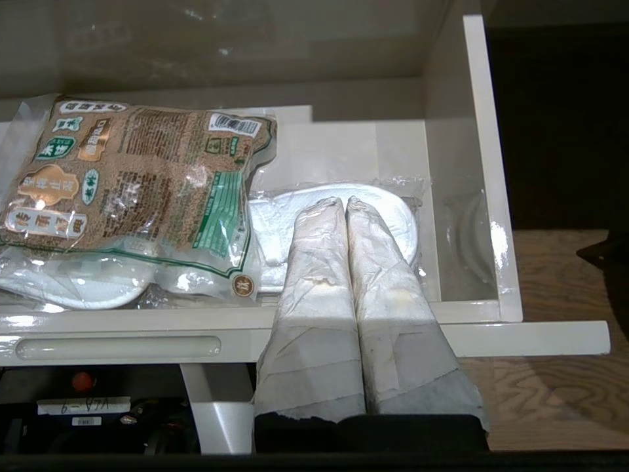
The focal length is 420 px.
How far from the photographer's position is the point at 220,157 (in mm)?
441

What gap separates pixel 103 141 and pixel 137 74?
99mm

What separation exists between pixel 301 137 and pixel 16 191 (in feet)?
1.012

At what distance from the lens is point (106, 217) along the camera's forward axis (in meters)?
0.419

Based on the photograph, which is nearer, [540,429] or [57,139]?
[57,139]

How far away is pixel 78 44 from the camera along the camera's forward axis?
42.3 cm

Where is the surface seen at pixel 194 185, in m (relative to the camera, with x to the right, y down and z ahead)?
(-0.124, -0.052, 0.434)

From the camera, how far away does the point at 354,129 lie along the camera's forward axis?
19.43 inches

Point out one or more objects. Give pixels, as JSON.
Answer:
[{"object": "slim notch", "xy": [118, 347]}]

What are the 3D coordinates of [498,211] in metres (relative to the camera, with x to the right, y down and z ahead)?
(0.138, -0.018, 0.318)

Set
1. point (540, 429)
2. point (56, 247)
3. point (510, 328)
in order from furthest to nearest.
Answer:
point (540, 429), point (56, 247), point (510, 328)

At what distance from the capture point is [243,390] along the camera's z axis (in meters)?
0.567

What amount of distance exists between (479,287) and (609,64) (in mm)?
892

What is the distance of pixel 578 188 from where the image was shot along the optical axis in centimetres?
88.4

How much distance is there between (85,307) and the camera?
408 mm

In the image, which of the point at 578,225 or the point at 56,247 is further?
the point at 578,225

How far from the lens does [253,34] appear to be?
1.366 ft

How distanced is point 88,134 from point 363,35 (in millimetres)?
306
